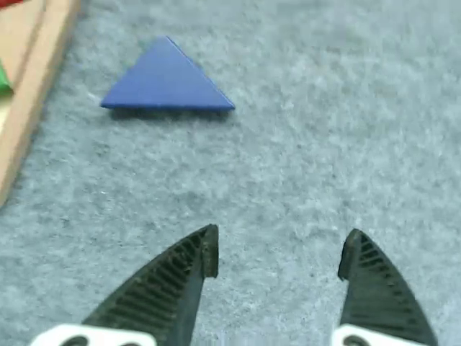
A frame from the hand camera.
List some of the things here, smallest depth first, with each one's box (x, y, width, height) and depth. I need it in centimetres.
- green block: [0, 63, 11, 29], 15.1 cm
- wooden tray: [0, 0, 80, 207], 15.2 cm
- blue triangle block: [101, 37, 134, 74], 15.6 cm

